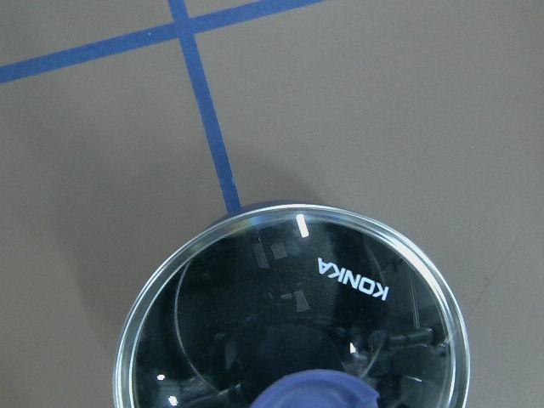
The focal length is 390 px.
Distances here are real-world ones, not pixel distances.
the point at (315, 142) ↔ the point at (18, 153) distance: 7.7 in.
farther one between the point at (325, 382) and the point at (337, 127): The point at (337, 127).
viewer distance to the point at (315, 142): 10.6 in.
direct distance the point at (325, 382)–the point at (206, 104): 7.1 in.
